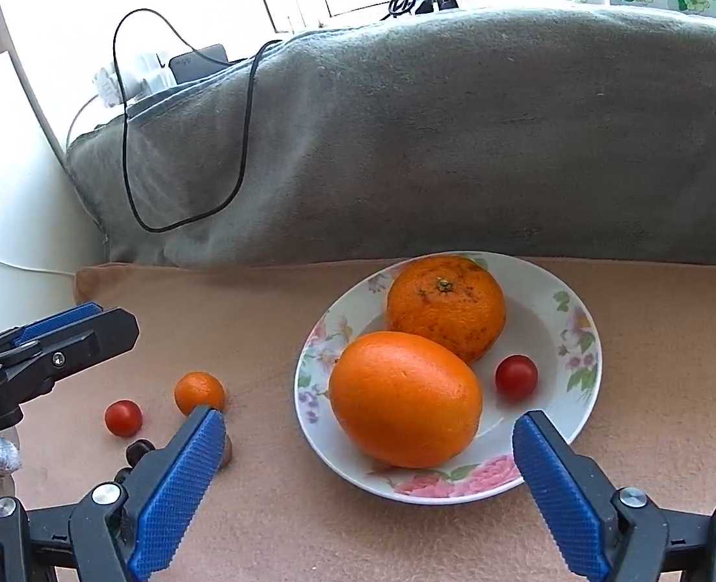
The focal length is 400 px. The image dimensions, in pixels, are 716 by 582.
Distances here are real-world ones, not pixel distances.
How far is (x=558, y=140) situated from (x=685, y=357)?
15.7 centimetres

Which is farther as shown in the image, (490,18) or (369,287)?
(369,287)

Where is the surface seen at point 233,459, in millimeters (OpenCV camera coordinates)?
(-84, 111, 240)

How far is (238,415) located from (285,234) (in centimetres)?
14.6

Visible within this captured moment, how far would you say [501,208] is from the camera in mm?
256

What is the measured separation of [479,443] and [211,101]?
1.003 ft

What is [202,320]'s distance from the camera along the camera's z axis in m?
0.363

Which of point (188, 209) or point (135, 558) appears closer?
point (135, 558)

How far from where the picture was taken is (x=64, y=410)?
32.5cm

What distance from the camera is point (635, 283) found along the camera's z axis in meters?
0.235

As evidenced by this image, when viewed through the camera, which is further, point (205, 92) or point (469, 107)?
point (205, 92)

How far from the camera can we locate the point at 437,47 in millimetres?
197

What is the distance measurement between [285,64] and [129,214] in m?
0.305

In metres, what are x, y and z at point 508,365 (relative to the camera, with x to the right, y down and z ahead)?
(0.084, 0.041, 0.208)

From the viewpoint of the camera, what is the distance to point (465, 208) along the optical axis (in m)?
0.265

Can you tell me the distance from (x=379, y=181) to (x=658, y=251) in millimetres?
211

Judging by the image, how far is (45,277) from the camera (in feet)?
1.364

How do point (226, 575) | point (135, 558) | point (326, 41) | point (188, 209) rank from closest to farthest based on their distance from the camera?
point (135, 558)
point (226, 575)
point (326, 41)
point (188, 209)

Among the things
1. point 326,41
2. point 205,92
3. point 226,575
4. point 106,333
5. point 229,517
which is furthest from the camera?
point 205,92

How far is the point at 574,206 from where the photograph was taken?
0.235 meters

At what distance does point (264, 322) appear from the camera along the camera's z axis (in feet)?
1.092

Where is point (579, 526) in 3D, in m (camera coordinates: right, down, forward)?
(0.045, 0.048, 0.062)

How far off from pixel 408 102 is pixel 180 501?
22.8 cm
